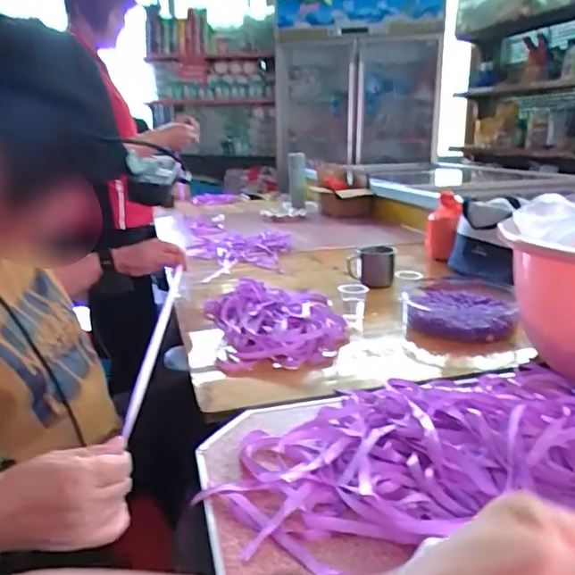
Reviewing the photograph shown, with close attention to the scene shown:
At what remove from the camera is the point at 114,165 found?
60.4 cm

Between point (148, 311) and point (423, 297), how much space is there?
1.765ft

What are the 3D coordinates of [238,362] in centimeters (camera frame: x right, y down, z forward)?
(-7.2, 11.1, 78.8)

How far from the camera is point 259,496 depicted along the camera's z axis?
491 millimetres

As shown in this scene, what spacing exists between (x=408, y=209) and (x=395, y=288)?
1.161 meters

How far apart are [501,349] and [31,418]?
2.220 ft

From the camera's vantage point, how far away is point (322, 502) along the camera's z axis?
47.7 centimetres

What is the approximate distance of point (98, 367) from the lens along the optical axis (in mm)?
758

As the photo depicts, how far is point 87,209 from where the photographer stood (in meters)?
0.825

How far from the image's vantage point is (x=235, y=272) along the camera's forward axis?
128.0 cm

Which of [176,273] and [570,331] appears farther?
[176,273]

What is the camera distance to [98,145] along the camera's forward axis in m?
0.565

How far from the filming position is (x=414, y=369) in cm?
84.7

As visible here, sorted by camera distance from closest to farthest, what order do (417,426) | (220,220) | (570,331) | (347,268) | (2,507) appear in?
(2,507) → (417,426) → (570,331) → (347,268) → (220,220)

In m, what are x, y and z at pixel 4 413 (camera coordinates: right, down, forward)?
(-0.311, 0.139, 0.586)

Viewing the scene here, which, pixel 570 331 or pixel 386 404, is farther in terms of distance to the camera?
pixel 570 331

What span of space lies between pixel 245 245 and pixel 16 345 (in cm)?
99.9

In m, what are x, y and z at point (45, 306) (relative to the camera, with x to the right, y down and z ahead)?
(-0.317, 0.025, 0.699)

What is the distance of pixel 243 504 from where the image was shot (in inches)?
18.82

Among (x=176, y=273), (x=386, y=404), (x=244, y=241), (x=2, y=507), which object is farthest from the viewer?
(x=244, y=241)

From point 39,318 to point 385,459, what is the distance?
462mm

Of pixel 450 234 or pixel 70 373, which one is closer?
pixel 70 373

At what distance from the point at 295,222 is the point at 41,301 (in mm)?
1400
